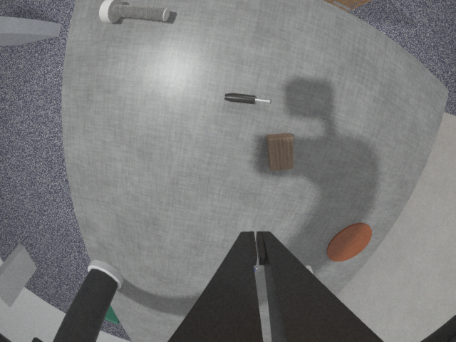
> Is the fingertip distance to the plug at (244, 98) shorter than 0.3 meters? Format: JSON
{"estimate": true}
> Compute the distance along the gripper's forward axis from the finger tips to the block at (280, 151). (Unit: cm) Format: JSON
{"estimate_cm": 15.3}
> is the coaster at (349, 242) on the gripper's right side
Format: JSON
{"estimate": true}
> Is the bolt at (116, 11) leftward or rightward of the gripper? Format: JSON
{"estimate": "left"}
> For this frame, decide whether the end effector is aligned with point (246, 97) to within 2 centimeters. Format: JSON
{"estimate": false}
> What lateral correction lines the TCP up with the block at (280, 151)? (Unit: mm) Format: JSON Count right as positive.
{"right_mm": 47}
